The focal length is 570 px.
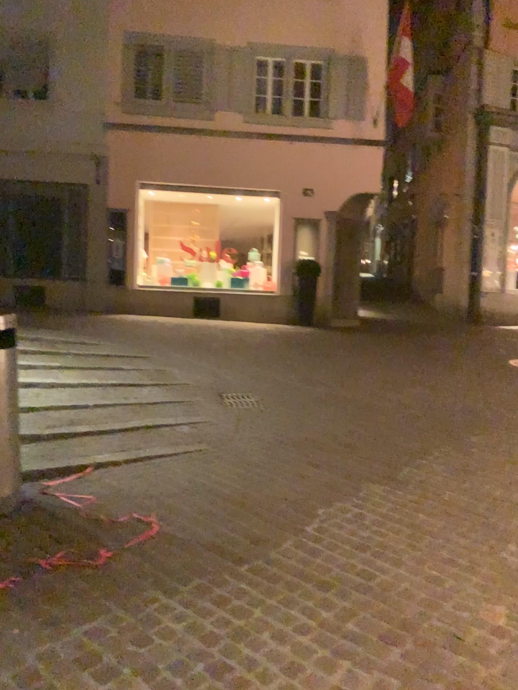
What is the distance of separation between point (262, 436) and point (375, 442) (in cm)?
94

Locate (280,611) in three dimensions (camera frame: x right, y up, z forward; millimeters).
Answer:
(100, -1210, 2533)

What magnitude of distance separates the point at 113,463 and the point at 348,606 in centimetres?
220

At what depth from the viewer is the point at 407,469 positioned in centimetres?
418

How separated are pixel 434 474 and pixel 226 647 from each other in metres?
2.27

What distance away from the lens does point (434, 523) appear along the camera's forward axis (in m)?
3.37

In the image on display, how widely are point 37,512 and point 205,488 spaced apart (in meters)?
1.05

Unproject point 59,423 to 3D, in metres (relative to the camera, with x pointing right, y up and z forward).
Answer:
(-1.64, -0.71, 4.76)

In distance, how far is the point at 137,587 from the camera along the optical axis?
2721 millimetres

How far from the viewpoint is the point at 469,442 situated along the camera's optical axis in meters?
4.70

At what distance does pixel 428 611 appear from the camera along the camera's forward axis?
8.32ft

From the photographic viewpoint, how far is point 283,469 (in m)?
4.19

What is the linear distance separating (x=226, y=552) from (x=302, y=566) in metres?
0.41

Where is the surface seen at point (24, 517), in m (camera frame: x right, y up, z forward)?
(-1.38, -1.06, 3.39)

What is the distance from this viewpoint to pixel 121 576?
111 inches

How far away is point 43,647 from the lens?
7.64ft

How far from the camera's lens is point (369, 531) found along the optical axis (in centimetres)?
327
